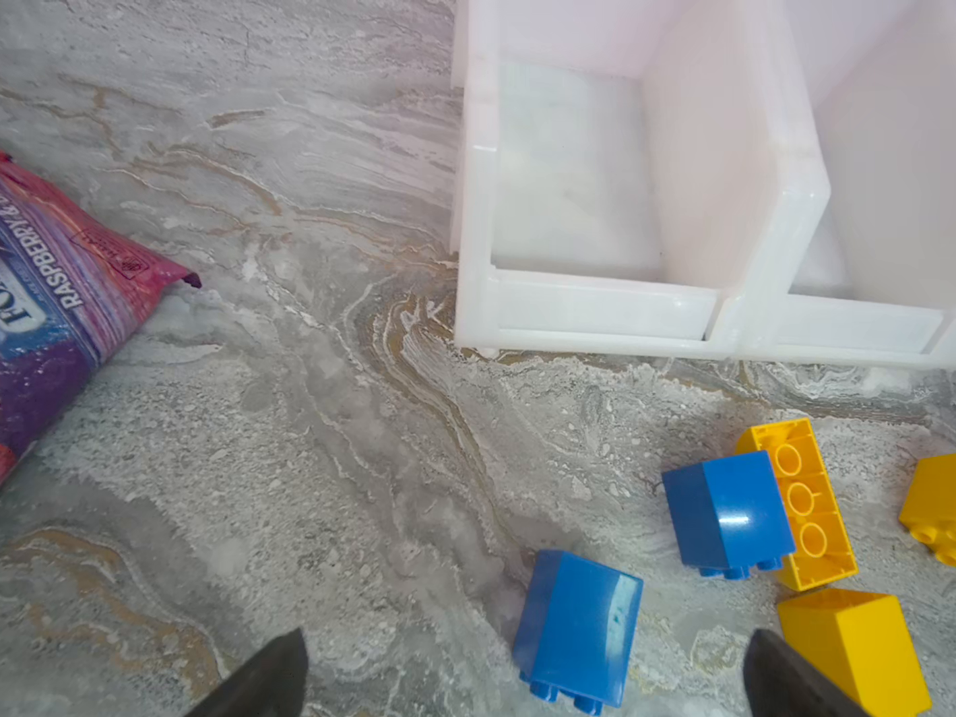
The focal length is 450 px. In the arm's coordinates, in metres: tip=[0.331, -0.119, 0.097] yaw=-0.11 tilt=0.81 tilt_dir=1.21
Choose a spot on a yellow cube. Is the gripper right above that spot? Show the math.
Yellow cube: pixel (847, 630)
Where the gripper would land: (470, 608)
Error right in the picture ≈ 0.140 m
Error up in the picture ≈ -0.009 m
Picture right, in the arm's axes = (cos(yaw), sin(yaw)) = (cos(-0.11), sin(-0.11)) = (0.994, -0.110)
Picture up, in the arm's axes = (-sin(yaw), cos(yaw)) = (0.110, 0.994)
Move = error right × picture right + error up × picture up = 0.140 × (0.994, -0.110) + (-0.009) × (0.110, 0.994) = (0.138, -0.024) m
Target = tip + move = (0.331, -0.119) + (0.138, -0.024) = (0.469, -0.143) m
Distance to move = √(0.138² + (-0.024)²) = 0.140 m
Lined up (within 0.02 m)? 0.140 ≥ 0.02, so no
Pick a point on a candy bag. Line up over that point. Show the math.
Candy bag: pixel (20, 290)
Where the gripper would land: (470, 608)
Error right in the picture ≈ -0.148 m
Error up in the picture ≈ 0.093 m
Picture right, in the arm's axes = (cos(yaw), sin(yaw)) = (cos(-0.11), sin(-0.11)) = (0.994, -0.110)
Picture up, in the arm's axes = (-sin(yaw), cos(yaw)) = (0.110, 0.994)
Move = error right × picture right + error up × picture up = -0.148 × (0.994, -0.110) + 0.093 × (0.110, 0.994) = (-0.137, 0.109) m
Target = tip + move = (0.331, -0.119) + (-0.137, 0.109) = (0.194, -0.010) m
Distance to move = √((-0.137)² + 0.109²) = 0.175 m
Lined up to begin with (within 0.02 m)? 0.175 ≥ 0.02, so no
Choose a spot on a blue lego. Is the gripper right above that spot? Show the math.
Blue lego: pixel (572, 644)
Where the gripper would land: (470, 608)
Error right in the picture ≈ 0.029 m
Error up in the picture ≈ -0.008 m
Picture right, in the arm's axes = (cos(yaw), sin(yaw)) = (cos(-0.11), sin(-0.11)) = (0.994, -0.110)
Picture up, in the arm's axes = (-sin(yaw), cos(yaw)) = (0.110, 0.994)
Move = error right × picture right + error up × picture up = 0.029 × (0.994, -0.110) + (-0.008) × (0.110, 0.994) = (0.028, -0.011) m
Target = tip + move = (0.331, -0.119) + (0.028, -0.011) = (0.359, -0.130) m
Distance to move = √(0.028² + (-0.011)²) = 0.030 m
Lined up (within 0.02 m)? 0.030 ≥ 0.02, so no
